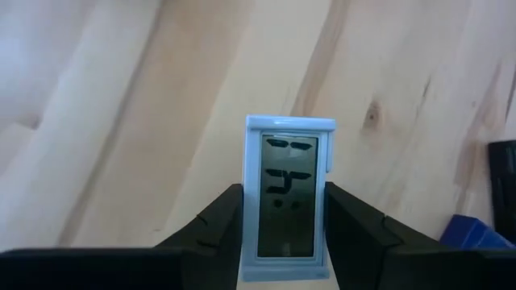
teleop here, will the grey display fit between the pads at 0.91 cm open?
=> no
What's your best estimate of how long the grey display is?
=> 4.3 cm
What's the distance from my viewpoint to the grey display?
=> 9.4 cm
